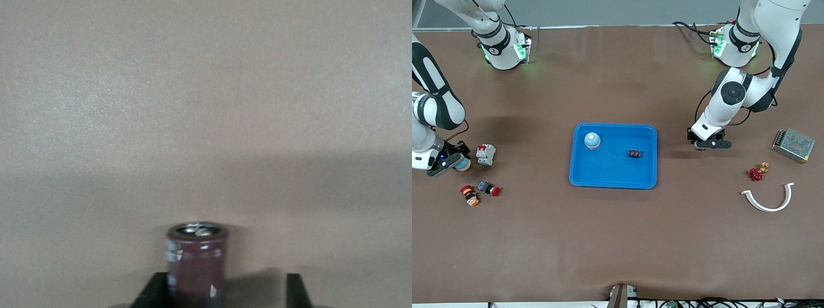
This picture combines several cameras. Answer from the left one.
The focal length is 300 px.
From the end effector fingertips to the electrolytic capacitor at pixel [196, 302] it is 34 millimeters.
